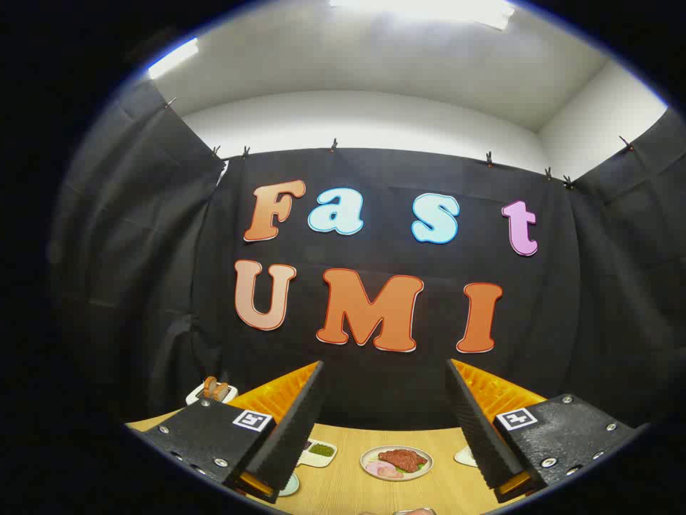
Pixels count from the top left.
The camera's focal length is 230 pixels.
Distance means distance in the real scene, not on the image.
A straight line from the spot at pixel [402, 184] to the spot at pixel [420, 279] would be 44.3cm long.
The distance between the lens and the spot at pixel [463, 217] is 79.5cm.
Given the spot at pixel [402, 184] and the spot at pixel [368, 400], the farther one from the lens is the spot at pixel [402, 184].
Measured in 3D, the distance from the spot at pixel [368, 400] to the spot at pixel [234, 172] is 138.4cm.
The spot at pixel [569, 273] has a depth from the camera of 62.7cm.
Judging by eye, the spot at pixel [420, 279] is 77.5cm from the camera.
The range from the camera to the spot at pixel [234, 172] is 111.8cm.
